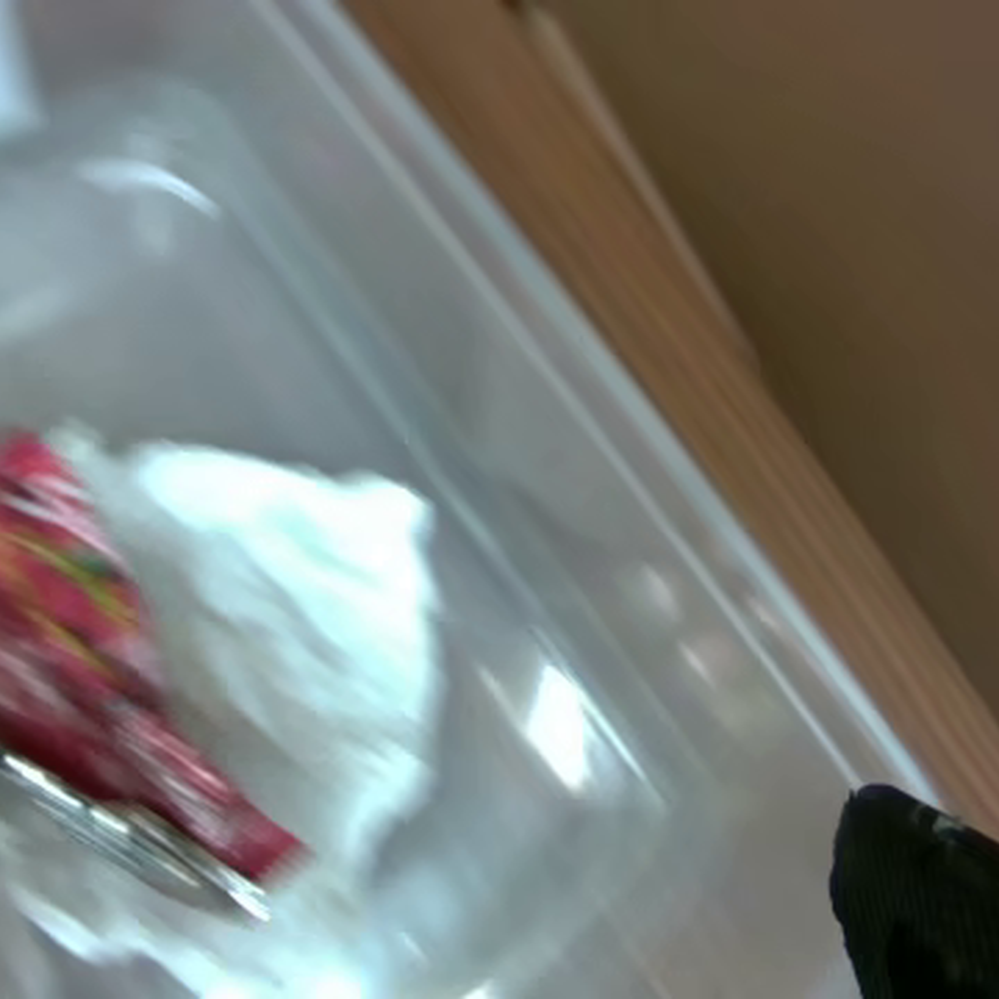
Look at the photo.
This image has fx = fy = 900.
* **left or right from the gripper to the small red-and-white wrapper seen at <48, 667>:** left
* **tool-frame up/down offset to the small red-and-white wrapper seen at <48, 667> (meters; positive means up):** -0.059
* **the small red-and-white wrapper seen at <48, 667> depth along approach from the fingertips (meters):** 0.106
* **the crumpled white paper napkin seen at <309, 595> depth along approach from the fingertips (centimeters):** 14.7
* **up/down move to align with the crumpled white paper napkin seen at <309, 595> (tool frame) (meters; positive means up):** -0.064
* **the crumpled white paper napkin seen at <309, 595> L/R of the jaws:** left
